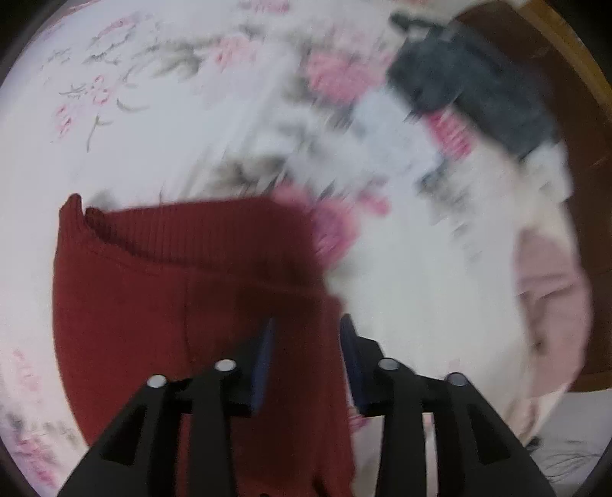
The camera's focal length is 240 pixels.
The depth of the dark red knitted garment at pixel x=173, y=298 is 18 cm.
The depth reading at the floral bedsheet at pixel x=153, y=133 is 21 cm.
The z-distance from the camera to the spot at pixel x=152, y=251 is 18 cm.
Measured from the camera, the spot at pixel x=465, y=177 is 30 cm away.
